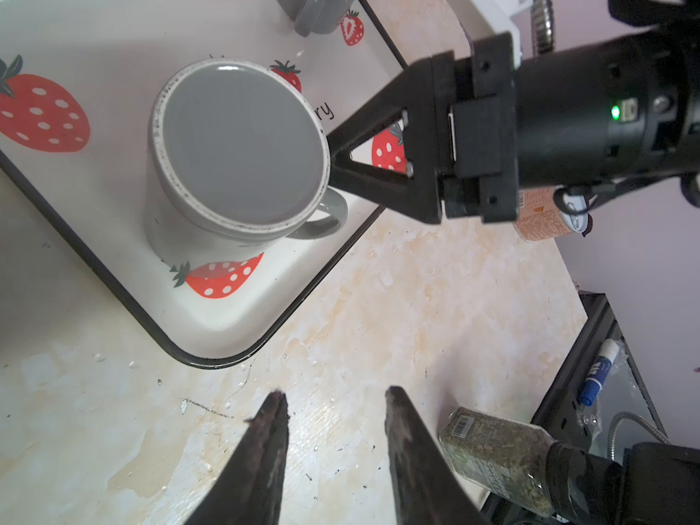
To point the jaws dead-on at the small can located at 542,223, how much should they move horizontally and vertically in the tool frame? right: 10.9 in, down: 3.5 in
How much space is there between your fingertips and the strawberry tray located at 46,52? 10.3 in
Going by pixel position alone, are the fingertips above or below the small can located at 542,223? below
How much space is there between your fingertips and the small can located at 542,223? 16.7 in
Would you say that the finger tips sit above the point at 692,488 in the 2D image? yes
